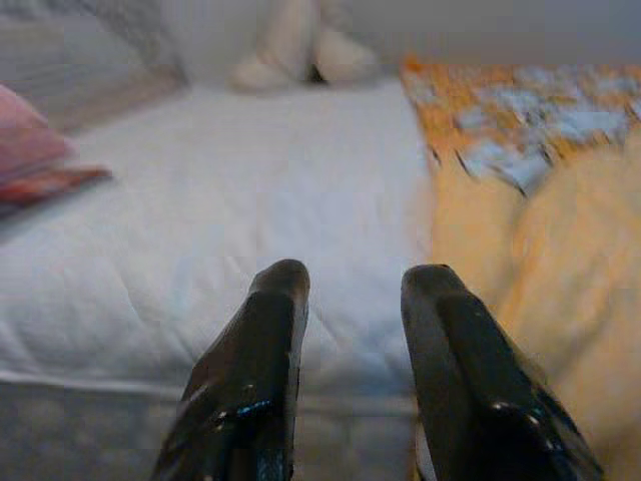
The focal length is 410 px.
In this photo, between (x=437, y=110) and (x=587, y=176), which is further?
(x=437, y=110)

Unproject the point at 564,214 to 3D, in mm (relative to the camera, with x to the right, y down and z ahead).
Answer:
(246, -27, 414)

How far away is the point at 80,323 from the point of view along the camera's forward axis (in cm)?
41.2

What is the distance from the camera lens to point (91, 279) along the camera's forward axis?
0.435 m

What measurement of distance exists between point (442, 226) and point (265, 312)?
0.357m

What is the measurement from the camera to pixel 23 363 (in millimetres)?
417

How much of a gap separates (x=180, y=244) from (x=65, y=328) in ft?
0.467

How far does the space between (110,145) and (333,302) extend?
71.3 cm

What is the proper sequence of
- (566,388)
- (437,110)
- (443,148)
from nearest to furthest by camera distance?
(566,388) → (443,148) → (437,110)

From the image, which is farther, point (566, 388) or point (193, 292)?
point (193, 292)

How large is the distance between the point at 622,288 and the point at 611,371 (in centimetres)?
7.0

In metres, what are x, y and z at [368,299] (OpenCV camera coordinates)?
(0.041, 0.054, 0.381)

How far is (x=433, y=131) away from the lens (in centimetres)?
75.1

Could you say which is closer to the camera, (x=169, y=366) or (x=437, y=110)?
(x=169, y=366)

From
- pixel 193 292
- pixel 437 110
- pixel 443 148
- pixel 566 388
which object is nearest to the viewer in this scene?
pixel 566 388

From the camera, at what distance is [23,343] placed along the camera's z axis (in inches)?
16.40

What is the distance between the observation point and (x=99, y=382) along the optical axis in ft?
1.348

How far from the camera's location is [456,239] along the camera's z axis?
1.278ft

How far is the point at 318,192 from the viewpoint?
56.0 centimetres

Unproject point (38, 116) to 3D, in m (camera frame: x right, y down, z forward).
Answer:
(-0.517, -0.225, 0.728)

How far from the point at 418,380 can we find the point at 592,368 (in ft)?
1.022

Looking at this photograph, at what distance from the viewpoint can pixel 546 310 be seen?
338mm

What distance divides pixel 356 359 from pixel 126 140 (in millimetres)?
766
